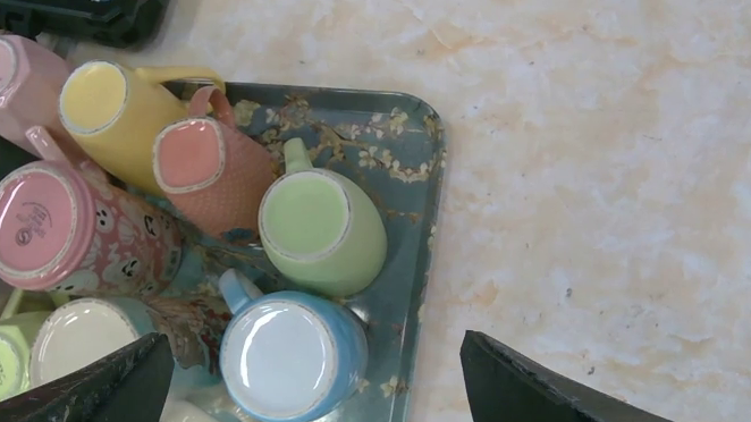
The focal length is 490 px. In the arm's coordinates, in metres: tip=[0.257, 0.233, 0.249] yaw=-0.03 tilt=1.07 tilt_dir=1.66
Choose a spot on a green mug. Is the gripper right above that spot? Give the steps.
Green mug: pixel (319, 218)
Going straight down, the gripper lands at: (384, 355)
Gap right in the image ≈ -0.026 m
Gap up in the image ≈ 0.077 m
Image right, in the arm's axes = (cos(yaw), sin(yaw)) = (cos(-0.03), sin(-0.03)) = (1.000, -0.030)
Image up, in the arm's axes = (-sin(yaw), cos(yaw)) = (0.030, 1.000)
Move = gap right * image right + gap up * image up = -0.026 * (1.000, -0.030) + 0.077 * (0.030, 1.000) = (-0.024, 0.078) m
Goal = tip + move = (0.257, 0.233) + (-0.024, 0.078) = (0.233, 0.311) m
Distance to move = sqrt((-0.024)^2 + 0.078^2) = 0.082 m
Lined up (within 0.02 m)? 0.082 >= 0.02, so no
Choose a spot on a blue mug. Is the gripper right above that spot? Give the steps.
Blue mug: pixel (293, 343)
Going straight down, the gripper lands at: (384, 355)
Gap right in the image ≈ -0.046 m
Gap up in the image ≈ 0.006 m
Image right, in the arm's axes = (cos(yaw), sin(yaw)) = (cos(-0.03), sin(-0.03)) = (1.000, -0.030)
Image up, in the arm's axes = (-sin(yaw), cos(yaw)) = (0.030, 1.000)
Move = gap right * image right + gap up * image up = -0.046 * (1.000, -0.030) + 0.006 * (0.030, 1.000) = (-0.046, 0.007) m
Goal = tip + move = (0.257, 0.233) + (-0.046, 0.007) = (0.211, 0.240) m
Distance to move = sqrt((-0.046)^2 + 0.007^2) = 0.047 m
Lined up (within 0.02 m)? 0.047 >= 0.02, so no
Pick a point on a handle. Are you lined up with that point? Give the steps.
Handle: pixel (238, 290)
Going straight down, the gripper lands at: (384, 355)
Gap right in the image ≈ -0.088 m
Gap up in the image ≈ 0.041 m
Image right, in the arm's axes = (cos(yaw), sin(yaw)) = (cos(-0.03), sin(-0.03)) = (1.000, -0.030)
Image up, in the arm's axes = (-sin(yaw), cos(yaw)) = (0.030, 1.000)
Move = gap right * image right + gap up * image up = -0.088 * (1.000, -0.030) + 0.041 * (0.030, 1.000) = (-0.087, 0.044) m
Goal = tip + move = (0.257, 0.233) + (-0.087, 0.044) = (0.170, 0.277) m
Distance to move = sqrt((-0.087)^2 + 0.044^2) = 0.097 m
Lined up (within 0.02 m)? 0.097 >= 0.02, so no
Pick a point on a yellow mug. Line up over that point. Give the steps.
Yellow mug: pixel (118, 107)
Going straight down, the gripper lands at: (384, 355)
Gap right in the image ≈ -0.163 m
Gap up in the image ≈ 0.162 m
Image right, in the arm's axes = (cos(yaw), sin(yaw)) = (cos(-0.03), sin(-0.03)) = (1.000, -0.030)
Image up, in the arm's axes = (-sin(yaw), cos(yaw)) = (0.030, 1.000)
Move = gap right * image right + gap up * image up = -0.163 * (1.000, -0.030) + 0.162 * (0.030, 1.000) = (-0.158, 0.167) m
Goal = tip + move = (0.257, 0.233) + (-0.158, 0.167) = (0.099, 0.400) m
Distance to move = sqrt((-0.158)^2 + 0.167^2) = 0.230 m
Lined up before the move (within 0.02 m)? 0.230 >= 0.02, so no
